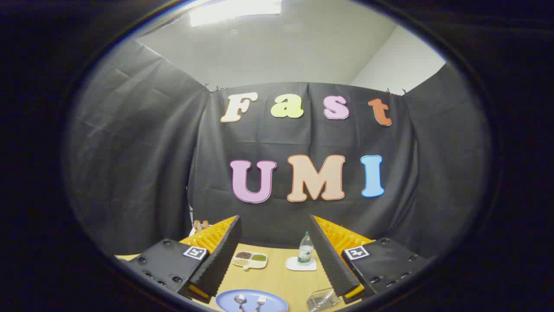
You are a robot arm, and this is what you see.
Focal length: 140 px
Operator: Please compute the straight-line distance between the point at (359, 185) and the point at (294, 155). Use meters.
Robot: 0.443
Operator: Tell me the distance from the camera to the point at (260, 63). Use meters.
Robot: 1.571
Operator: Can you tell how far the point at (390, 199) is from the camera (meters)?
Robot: 0.671
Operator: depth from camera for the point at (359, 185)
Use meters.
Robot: 0.739
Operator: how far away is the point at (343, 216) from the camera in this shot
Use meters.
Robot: 0.713
